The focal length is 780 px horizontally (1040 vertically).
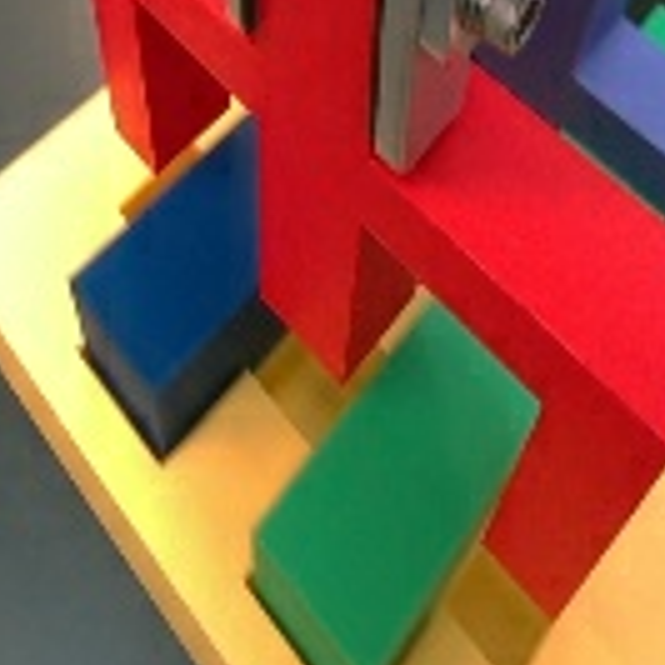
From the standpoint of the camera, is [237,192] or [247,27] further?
[237,192]

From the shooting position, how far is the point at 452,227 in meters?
0.138

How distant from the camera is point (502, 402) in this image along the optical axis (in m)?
0.204

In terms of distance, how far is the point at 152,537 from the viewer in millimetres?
212

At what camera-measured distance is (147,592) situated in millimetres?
259

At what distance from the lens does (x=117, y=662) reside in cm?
25.1

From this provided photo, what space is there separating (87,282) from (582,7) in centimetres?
14.9

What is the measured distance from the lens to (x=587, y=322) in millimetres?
132

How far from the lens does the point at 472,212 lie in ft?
0.457

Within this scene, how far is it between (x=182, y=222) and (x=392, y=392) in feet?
0.227

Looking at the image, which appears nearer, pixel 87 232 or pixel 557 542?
pixel 557 542

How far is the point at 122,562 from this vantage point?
263mm

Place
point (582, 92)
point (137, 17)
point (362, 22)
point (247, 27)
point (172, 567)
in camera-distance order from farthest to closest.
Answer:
point (582, 92)
point (172, 567)
point (137, 17)
point (247, 27)
point (362, 22)

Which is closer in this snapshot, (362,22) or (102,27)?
(362,22)

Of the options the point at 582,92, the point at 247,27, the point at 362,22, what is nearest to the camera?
the point at 362,22

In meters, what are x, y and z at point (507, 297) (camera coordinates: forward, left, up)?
(0.134, -0.029, 0.005)

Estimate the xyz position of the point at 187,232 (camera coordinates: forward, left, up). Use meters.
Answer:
(0.218, 0.041, 0.021)

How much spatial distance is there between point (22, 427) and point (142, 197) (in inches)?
3.05

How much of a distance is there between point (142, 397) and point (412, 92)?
0.114m

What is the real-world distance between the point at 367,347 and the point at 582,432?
7.2 centimetres

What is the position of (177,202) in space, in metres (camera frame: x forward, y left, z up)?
(0.221, 0.045, 0.028)

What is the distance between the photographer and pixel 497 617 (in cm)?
24.7
